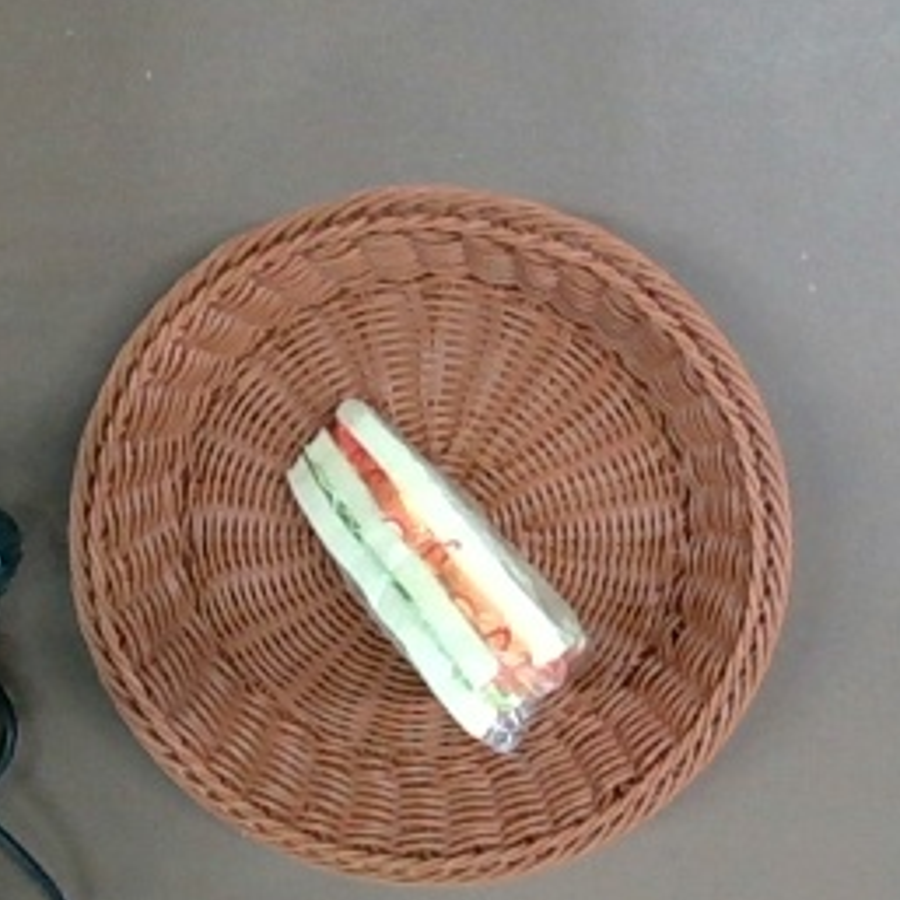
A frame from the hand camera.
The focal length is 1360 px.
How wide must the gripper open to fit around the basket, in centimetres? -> 28.9 cm
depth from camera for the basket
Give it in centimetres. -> 59.8 cm
